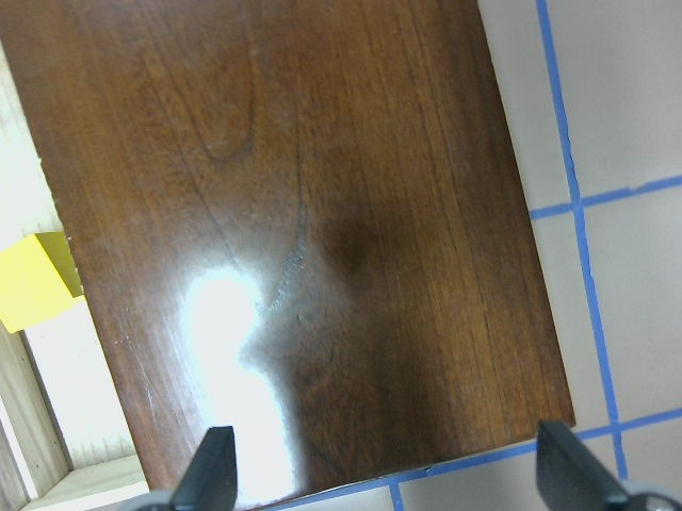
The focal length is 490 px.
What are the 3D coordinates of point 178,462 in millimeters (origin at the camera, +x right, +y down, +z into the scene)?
(-98, 122, 289)

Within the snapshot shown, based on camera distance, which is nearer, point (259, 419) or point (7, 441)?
point (259, 419)

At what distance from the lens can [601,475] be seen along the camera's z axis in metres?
0.113

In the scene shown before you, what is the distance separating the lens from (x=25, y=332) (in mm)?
375

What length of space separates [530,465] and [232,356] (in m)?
0.390

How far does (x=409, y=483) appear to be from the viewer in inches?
20.53

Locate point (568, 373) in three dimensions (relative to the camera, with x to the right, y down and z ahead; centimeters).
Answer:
(23.2, 12.4, 51.3)

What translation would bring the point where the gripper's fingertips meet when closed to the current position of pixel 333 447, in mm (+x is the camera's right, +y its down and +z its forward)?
(-19, 54, 127)

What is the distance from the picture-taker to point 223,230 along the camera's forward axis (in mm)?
278

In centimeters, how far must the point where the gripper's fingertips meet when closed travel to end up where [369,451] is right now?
13.9

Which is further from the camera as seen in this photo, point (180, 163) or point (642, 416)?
point (642, 416)

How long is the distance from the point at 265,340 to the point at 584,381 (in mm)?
383

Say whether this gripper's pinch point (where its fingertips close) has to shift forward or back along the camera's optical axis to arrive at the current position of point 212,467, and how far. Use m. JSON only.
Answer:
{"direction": "back", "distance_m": 0.038}

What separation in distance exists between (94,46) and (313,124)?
0.127m

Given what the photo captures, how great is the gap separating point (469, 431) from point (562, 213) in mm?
292

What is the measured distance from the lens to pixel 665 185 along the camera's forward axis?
0.493 m

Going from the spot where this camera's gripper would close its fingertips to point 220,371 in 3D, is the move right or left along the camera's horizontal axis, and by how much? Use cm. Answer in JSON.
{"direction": "left", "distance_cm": 8.5}

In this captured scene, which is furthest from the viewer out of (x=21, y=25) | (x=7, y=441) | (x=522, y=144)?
(x=522, y=144)

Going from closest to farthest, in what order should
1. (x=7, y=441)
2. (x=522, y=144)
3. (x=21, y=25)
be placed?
(x=21, y=25)
(x=7, y=441)
(x=522, y=144)

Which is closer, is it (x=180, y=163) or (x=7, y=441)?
(x=180, y=163)

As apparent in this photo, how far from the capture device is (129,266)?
28.0cm

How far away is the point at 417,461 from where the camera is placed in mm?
288

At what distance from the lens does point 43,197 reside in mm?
364

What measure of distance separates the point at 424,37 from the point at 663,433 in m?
0.496

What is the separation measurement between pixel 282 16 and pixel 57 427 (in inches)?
13.68

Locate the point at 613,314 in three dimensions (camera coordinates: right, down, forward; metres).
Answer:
(0.275, 0.062, 0.507)

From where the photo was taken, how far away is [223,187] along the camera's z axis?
0.276 metres
